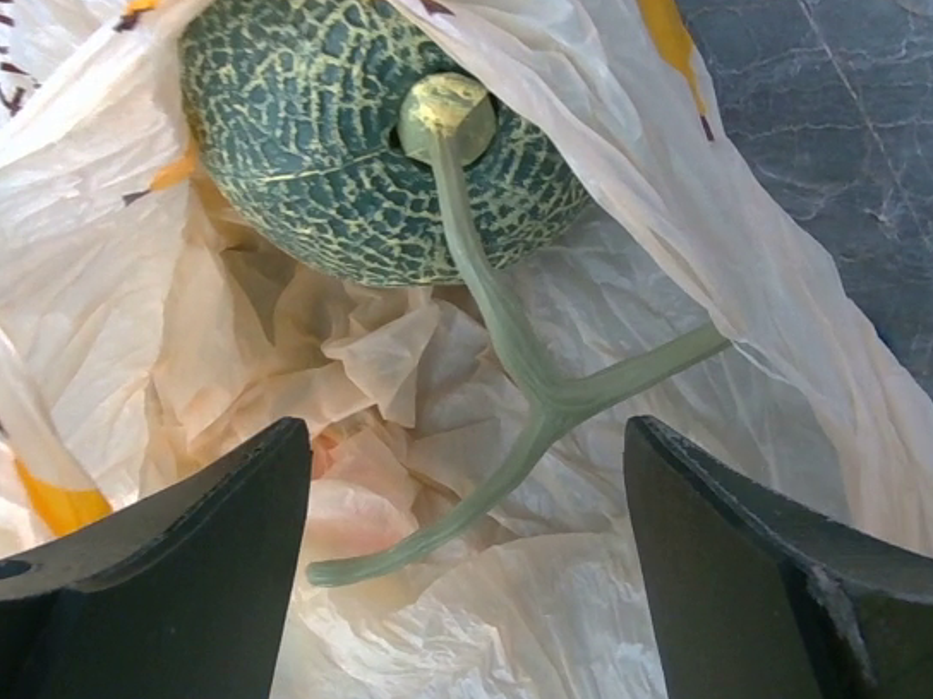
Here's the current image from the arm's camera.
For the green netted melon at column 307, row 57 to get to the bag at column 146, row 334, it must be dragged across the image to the left.
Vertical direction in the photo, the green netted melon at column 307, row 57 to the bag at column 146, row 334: down.
